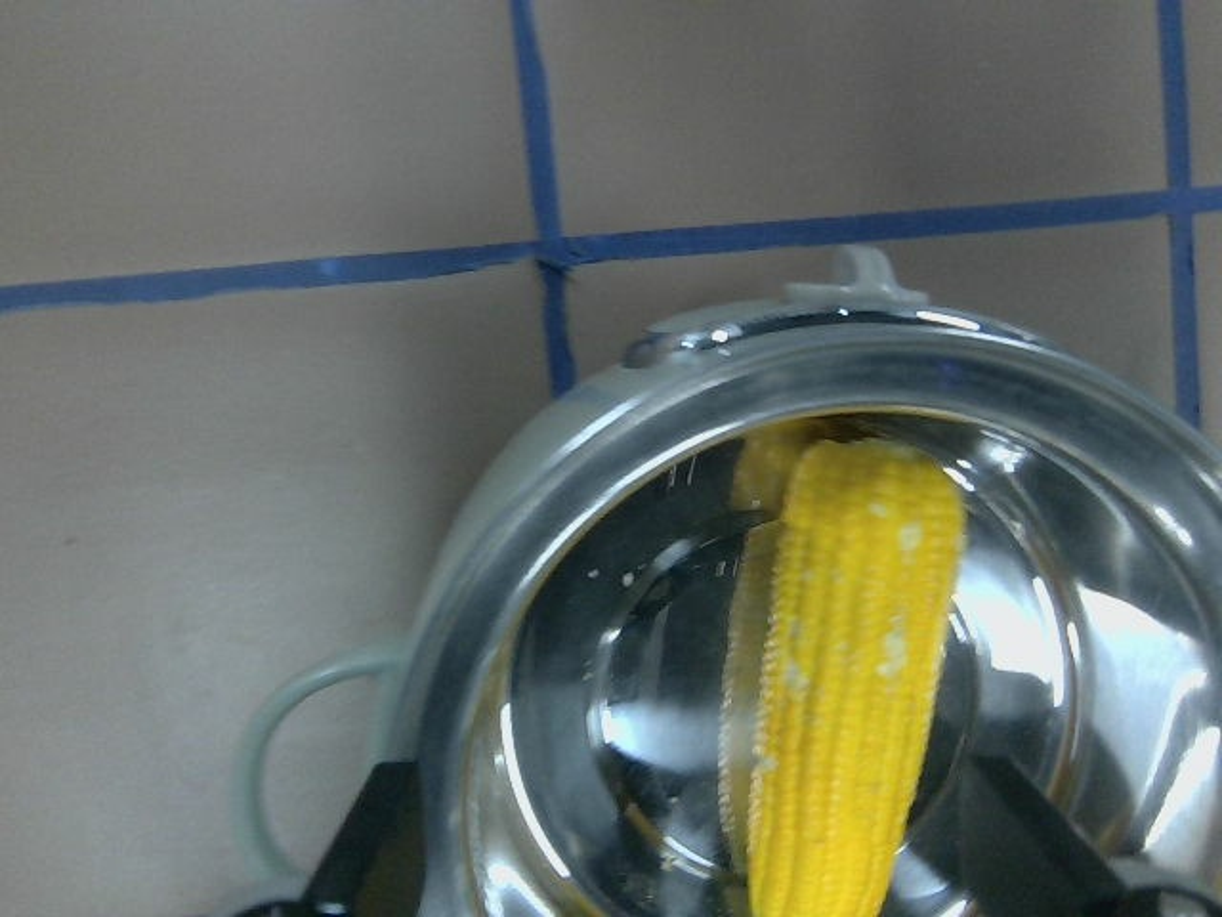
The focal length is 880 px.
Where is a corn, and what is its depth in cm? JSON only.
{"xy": [871, 520], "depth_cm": 24.6}
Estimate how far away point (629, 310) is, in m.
0.326
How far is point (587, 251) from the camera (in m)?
0.322
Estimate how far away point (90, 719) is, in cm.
32.6
